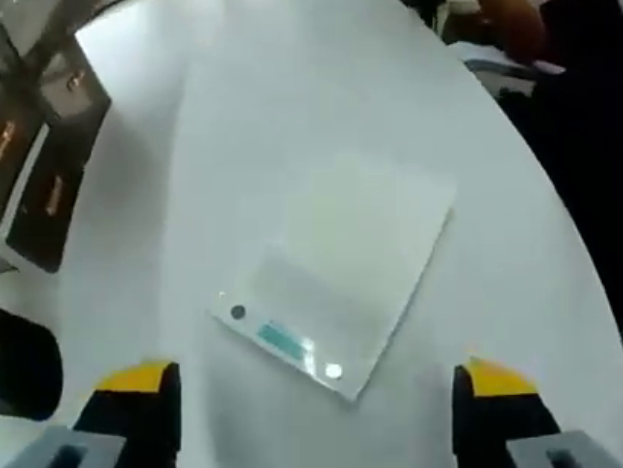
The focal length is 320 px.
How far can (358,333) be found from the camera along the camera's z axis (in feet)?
0.550

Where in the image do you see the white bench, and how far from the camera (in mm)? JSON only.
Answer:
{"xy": [281, 87], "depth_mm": 274}

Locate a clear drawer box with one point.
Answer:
(8, 118)

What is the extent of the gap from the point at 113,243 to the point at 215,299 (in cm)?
10.1

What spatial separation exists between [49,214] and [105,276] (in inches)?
2.88

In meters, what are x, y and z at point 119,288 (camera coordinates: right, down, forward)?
(-0.133, 0.040, 0.193)

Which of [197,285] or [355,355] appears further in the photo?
[197,285]

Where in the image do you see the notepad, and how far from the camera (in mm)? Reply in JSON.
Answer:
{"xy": [340, 273], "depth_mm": 186}

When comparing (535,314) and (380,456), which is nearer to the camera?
(380,456)

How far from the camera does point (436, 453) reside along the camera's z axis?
131 millimetres

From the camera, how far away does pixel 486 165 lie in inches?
8.34

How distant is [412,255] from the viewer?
7.27 inches

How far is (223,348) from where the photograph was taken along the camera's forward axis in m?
0.171

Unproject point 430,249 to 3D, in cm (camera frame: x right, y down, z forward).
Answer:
(7.1, 1.0, 18.4)

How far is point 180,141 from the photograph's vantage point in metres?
0.254

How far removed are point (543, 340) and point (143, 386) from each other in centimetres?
20.3

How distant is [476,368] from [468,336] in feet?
0.246

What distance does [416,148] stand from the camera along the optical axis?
224 millimetres

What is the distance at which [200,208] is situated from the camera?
21.8 centimetres
